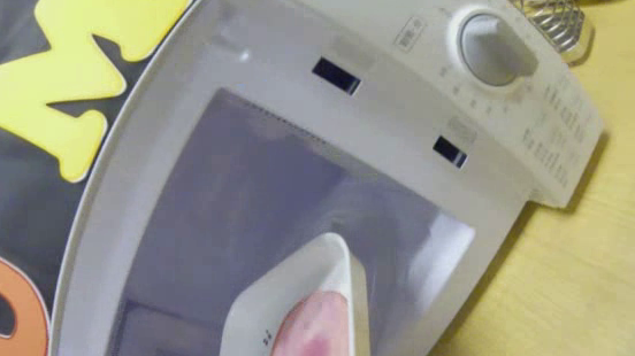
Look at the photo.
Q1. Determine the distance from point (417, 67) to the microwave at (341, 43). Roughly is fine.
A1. 3 centimeters

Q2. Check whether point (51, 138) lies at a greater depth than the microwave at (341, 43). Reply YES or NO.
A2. YES

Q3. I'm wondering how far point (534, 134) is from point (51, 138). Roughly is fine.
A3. 61 centimeters

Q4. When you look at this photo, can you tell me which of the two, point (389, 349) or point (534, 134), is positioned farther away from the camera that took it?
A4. point (389, 349)

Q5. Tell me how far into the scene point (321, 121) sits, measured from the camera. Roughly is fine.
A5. 16 centimeters

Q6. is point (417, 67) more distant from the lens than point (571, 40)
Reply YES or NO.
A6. NO

